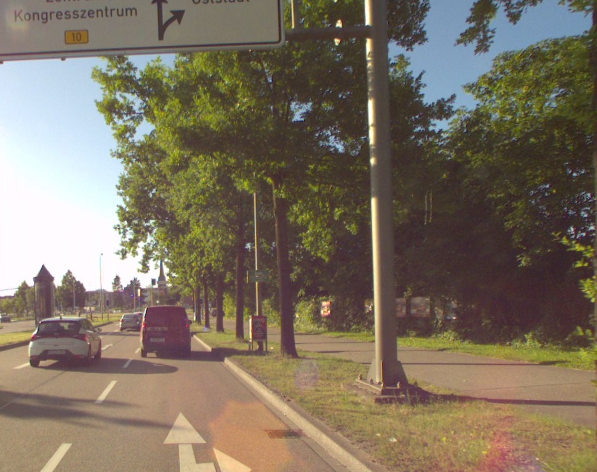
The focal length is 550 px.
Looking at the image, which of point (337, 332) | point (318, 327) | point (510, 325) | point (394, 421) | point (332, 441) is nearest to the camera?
point (332, 441)

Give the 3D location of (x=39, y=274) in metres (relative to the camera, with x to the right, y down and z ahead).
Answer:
(-20.22, 2.67, 39.55)

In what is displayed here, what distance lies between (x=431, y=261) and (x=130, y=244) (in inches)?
696

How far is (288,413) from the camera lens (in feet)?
26.3

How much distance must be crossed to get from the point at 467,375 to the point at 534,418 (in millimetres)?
4334

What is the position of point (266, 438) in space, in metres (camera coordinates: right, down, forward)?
(-0.39, 2.38, 6.46)

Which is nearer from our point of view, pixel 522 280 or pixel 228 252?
pixel 522 280

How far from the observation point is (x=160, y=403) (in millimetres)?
8554

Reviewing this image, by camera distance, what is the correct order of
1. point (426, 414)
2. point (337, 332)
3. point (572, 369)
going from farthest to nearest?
point (337, 332) > point (572, 369) > point (426, 414)

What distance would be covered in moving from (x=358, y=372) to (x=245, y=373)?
2.42m

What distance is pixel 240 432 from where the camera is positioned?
6.69 m

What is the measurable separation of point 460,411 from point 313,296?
25.2 metres

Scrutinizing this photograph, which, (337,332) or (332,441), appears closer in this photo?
(332,441)

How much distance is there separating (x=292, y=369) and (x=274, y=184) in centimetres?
544

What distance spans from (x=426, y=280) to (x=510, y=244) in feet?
9.03

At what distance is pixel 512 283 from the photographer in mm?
19415

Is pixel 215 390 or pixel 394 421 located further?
pixel 215 390

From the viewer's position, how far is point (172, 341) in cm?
1738

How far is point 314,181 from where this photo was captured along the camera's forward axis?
15.3 m

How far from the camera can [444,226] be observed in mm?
19957

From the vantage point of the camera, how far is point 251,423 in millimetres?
7257

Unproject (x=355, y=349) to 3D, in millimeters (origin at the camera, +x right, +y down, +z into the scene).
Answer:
(1653, 3567, 18020)

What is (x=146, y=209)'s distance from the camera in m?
31.4
